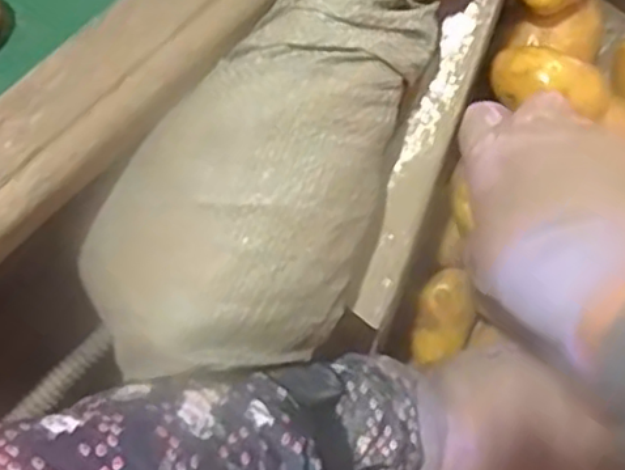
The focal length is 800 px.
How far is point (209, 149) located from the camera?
32.6 cm

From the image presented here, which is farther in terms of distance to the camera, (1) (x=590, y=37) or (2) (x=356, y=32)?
(1) (x=590, y=37)

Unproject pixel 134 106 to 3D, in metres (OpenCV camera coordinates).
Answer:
(-0.074, -0.054, 0.334)

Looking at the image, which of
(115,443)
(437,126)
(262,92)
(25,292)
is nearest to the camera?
(115,443)

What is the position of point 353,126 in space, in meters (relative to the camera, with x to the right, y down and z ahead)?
(0.017, -0.046, 0.332)

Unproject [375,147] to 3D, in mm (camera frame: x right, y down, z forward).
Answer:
(28, -38, 343)

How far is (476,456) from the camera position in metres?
0.40

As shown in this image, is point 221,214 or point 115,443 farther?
point 221,214

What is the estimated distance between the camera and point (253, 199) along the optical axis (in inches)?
12.83

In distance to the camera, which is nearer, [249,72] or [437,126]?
[249,72]

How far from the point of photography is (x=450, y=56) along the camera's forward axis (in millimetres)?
380

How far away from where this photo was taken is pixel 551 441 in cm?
39.6

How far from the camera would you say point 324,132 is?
329 mm

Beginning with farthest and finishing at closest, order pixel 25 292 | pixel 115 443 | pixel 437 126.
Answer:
1. pixel 25 292
2. pixel 437 126
3. pixel 115 443

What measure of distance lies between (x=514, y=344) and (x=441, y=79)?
14.9cm

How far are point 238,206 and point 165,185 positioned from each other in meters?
0.03

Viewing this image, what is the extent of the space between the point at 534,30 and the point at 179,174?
0.768 feet

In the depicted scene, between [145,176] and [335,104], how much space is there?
0.09 metres

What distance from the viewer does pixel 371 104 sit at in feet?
1.10

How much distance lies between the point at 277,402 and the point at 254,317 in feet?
0.13

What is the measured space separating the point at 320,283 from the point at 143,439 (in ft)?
0.32

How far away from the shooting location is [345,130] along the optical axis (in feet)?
1.09

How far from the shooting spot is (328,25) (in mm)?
333
